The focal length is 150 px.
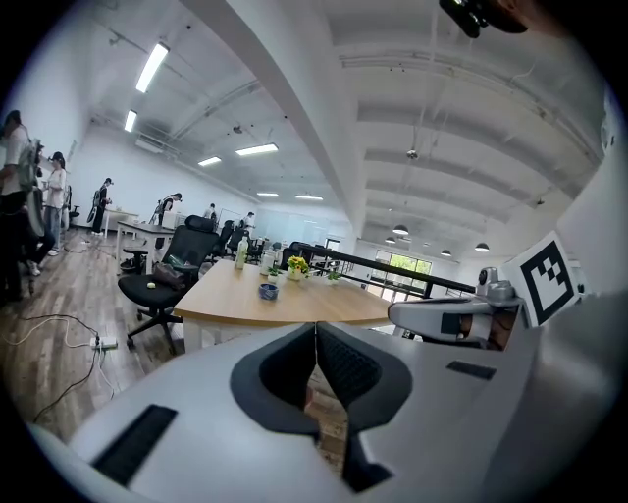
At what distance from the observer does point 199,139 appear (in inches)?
123.25

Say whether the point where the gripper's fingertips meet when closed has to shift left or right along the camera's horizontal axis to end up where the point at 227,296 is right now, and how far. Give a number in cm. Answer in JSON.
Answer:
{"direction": "left", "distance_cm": 34.4}

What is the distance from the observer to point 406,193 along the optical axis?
402.4cm

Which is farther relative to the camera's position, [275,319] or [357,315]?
[357,315]

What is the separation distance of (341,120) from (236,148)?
11.853 ft

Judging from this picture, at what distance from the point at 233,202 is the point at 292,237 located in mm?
2905

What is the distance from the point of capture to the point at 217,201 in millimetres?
4991

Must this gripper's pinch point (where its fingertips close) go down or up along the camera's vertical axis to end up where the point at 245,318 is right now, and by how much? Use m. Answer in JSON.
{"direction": "down", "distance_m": 0.155}

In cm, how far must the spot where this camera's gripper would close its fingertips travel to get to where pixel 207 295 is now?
54.5

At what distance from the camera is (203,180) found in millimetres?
4374

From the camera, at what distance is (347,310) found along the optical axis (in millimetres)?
695

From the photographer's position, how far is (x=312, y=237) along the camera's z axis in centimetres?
574.0

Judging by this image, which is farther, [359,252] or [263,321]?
[359,252]

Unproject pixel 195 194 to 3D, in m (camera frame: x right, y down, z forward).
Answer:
(-4.179, -2.035, 4.241)

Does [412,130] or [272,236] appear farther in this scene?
[272,236]

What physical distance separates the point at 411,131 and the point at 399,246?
4.41 metres

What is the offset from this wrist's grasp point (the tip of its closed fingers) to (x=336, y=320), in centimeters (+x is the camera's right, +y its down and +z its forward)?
(8.0, 22.4, 44.9)

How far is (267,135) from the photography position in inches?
121.72

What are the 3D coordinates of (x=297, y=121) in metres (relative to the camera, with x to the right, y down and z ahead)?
(-0.155, -1.247, 1.148)

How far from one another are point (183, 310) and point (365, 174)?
4781 millimetres

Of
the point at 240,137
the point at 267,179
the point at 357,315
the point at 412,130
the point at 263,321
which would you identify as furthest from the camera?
the point at 267,179

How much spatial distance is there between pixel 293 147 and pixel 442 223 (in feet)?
19.41

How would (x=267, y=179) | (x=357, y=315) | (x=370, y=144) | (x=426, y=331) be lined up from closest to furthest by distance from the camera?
(x=426, y=331) < (x=357, y=315) < (x=370, y=144) < (x=267, y=179)

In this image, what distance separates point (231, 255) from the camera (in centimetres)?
413.4

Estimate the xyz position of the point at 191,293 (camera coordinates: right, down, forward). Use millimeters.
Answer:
(-437, 150, 433)

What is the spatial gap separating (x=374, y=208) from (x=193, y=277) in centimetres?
577.9

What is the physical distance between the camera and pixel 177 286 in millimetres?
861
